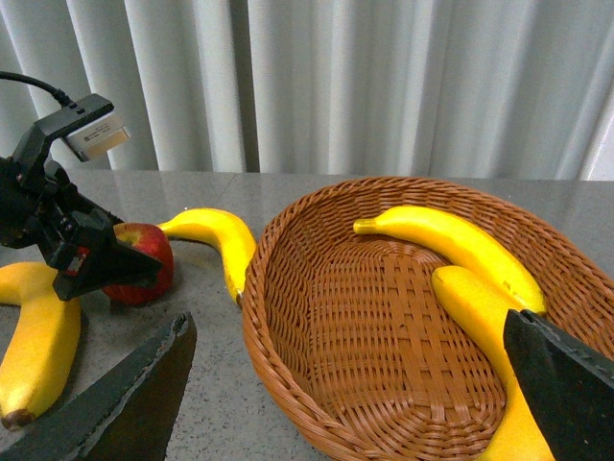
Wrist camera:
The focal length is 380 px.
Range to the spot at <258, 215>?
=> It's about 50.8 centimetres away.
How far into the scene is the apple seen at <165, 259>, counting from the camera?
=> I'd estimate 34.9 centimetres.
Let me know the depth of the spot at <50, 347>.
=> 26.3 centimetres, roughly.
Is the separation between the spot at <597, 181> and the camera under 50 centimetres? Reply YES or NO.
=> NO.
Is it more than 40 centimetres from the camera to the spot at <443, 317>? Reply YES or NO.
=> NO.
